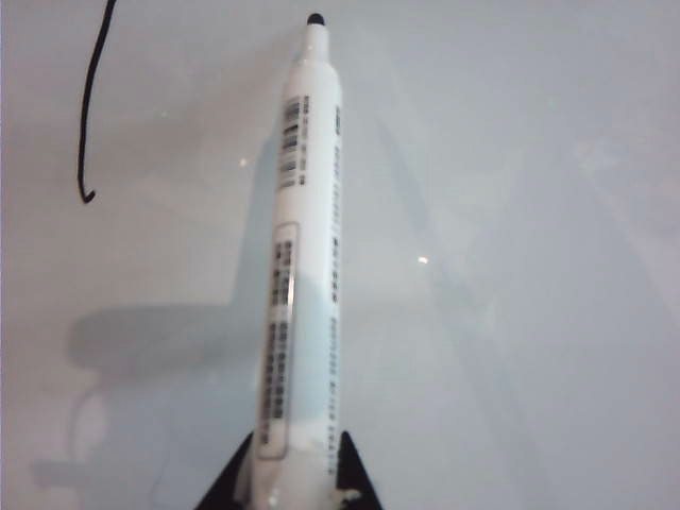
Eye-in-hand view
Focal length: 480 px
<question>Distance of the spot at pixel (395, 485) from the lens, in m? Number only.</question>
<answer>0.238</answer>
